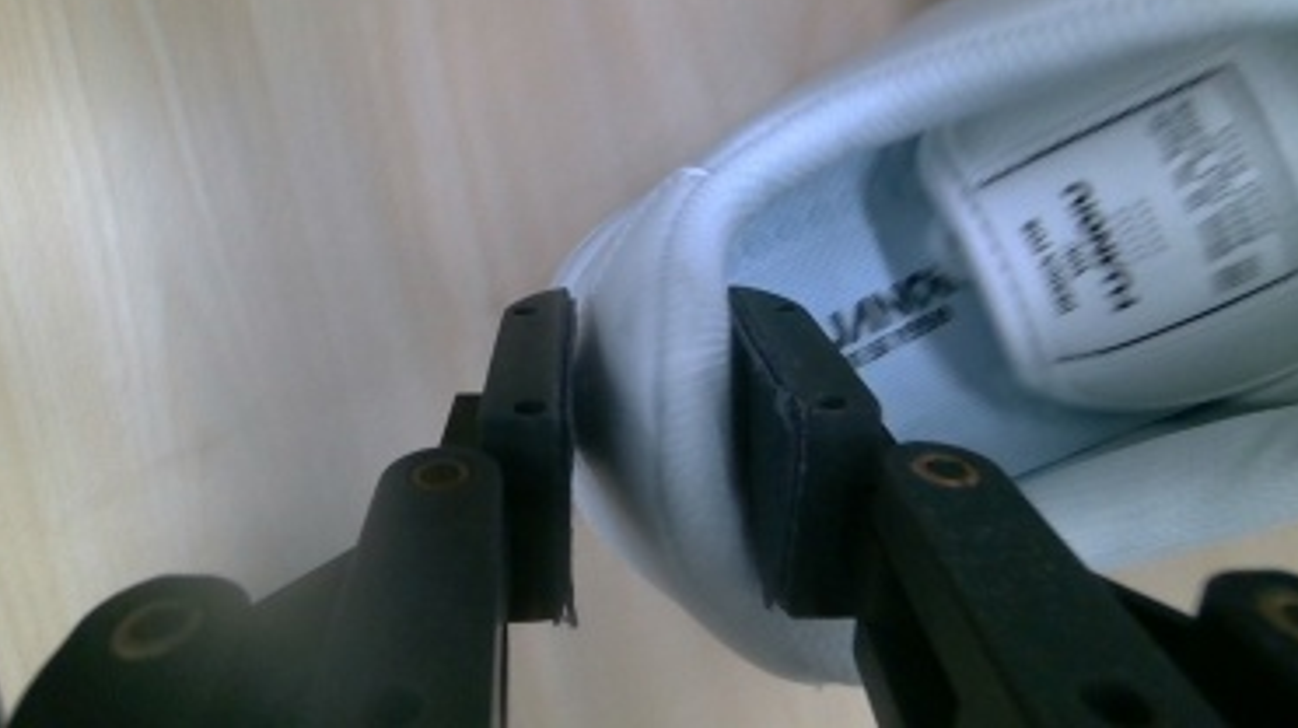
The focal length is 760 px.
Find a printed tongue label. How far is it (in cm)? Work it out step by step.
Position in the image: (1142, 215)
Edges: (1100, 127), (1188, 321)
Apparent size = sqrt((1188 - 1100)**2 + (321 - 127)**2) = 213 px
Actual size ~ 3.8 cm
Distance = focal length * actual size / apparent size = 760 * 3.8 / 213 = 13.6 cm
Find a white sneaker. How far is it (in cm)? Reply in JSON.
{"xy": [1030, 197], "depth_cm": 13.7}
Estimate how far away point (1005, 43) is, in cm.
9.4
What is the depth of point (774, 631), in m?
0.09
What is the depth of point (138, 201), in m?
0.19
